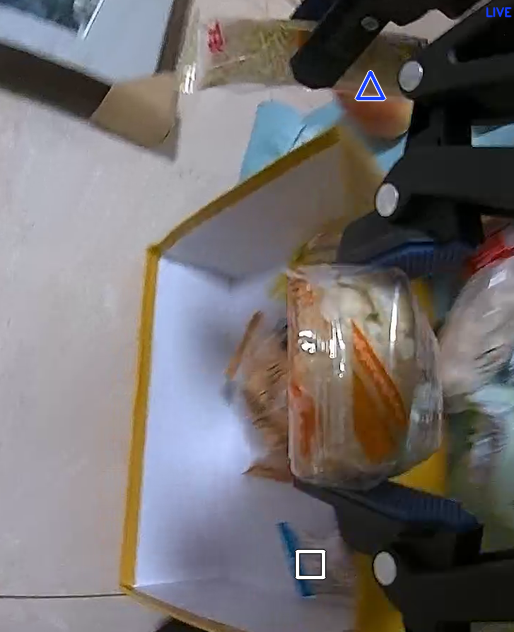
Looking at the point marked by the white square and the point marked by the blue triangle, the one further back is the point marked by the white square.
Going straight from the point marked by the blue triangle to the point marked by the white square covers 32.1 cm.
